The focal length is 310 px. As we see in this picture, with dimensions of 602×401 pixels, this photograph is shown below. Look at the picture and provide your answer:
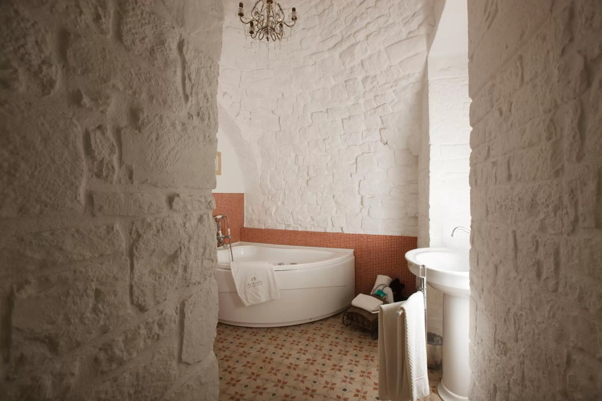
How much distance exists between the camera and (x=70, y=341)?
0.58 meters

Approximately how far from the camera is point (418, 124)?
10.6ft

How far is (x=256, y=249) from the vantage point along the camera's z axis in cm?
418

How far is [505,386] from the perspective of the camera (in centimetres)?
104

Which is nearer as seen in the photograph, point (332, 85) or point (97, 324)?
point (97, 324)

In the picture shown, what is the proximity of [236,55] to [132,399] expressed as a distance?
132 inches

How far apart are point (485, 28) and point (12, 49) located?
1.47 m

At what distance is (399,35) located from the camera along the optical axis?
284 cm

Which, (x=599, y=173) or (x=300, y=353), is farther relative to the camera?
(x=300, y=353)

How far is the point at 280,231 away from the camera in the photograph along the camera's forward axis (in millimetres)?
4129

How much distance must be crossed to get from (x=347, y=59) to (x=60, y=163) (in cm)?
310

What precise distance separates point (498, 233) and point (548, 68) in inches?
22.9

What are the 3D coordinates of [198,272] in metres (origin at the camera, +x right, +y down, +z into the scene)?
(-0.30, 0.21, 0.91)

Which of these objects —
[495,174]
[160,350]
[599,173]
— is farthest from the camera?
[495,174]

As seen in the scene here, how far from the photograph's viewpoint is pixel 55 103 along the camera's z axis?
548mm

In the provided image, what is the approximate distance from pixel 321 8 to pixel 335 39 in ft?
0.99

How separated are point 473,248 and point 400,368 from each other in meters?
0.75

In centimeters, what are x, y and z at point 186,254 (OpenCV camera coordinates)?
(-32, 15, 86)

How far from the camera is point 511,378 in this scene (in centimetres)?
100

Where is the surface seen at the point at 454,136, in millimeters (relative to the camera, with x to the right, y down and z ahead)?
(1349, -564, 2707)

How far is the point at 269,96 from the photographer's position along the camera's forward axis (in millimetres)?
3699

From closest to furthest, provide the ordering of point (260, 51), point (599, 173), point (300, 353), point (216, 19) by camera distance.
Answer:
point (599, 173), point (216, 19), point (300, 353), point (260, 51)

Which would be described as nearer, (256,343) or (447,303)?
(447,303)
